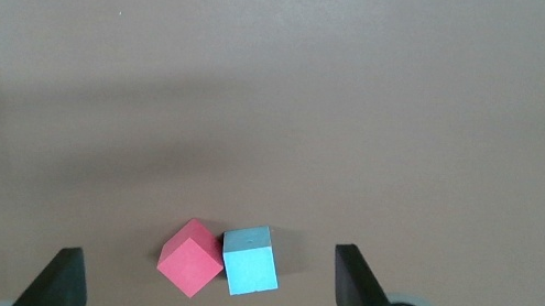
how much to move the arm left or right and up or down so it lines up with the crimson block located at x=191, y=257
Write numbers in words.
left by five centimetres; down by eighteen centimetres
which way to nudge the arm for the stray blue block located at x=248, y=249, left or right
right
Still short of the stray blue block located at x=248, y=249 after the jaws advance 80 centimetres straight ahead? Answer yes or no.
no
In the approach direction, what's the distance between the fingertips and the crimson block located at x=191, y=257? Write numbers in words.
thirty-four centimetres
